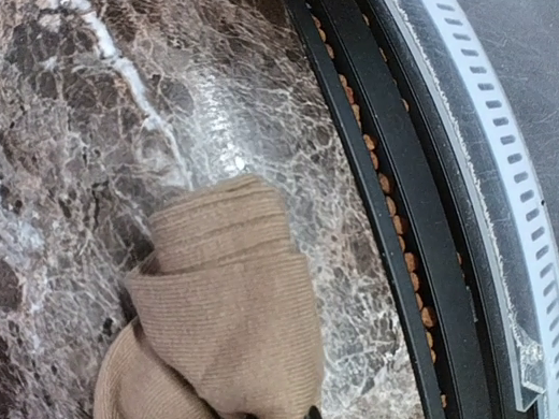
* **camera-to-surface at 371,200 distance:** 14 centimeters.
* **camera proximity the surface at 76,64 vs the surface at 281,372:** The surface at 281,372.
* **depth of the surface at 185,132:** 12 centimeters.
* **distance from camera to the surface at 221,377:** 8 centimeters.
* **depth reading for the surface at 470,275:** 15 centimeters.
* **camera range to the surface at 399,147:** 15 centimeters.
